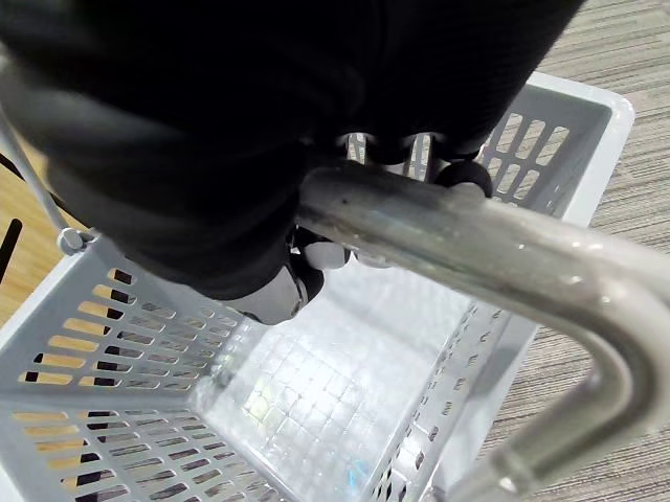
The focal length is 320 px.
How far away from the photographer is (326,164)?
7.3cm

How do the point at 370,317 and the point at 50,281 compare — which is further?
the point at 370,317

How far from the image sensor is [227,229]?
5.9cm

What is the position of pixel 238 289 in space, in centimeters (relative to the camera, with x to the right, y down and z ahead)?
(-2.4, 0.7, 8.6)

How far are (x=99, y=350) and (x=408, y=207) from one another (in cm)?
27.9

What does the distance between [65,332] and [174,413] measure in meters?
0.137

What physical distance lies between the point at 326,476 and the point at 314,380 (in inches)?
3.62

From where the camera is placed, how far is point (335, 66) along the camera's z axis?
0.050m

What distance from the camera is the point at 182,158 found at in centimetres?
4.7

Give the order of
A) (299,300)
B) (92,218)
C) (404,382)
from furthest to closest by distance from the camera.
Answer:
(404,382)
(299,300)
(92,218)

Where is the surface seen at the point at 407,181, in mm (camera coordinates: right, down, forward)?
(17, -18, 68)

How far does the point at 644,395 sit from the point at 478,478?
3.40 inches

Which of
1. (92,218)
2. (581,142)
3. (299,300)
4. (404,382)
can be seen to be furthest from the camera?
(404,382)

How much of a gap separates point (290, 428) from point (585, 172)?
13.26 inches

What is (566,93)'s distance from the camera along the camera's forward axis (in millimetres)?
202

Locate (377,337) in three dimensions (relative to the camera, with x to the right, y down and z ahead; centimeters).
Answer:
(5.6, 8.2, 35.4)

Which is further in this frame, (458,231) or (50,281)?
(50,281)

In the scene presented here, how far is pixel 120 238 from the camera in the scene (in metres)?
0.061

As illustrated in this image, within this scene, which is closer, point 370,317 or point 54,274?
point 54,274

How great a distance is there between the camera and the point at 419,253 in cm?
6.4

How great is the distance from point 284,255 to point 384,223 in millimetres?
34

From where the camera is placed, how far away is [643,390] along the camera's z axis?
0.176 ft

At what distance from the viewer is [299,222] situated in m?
0.078
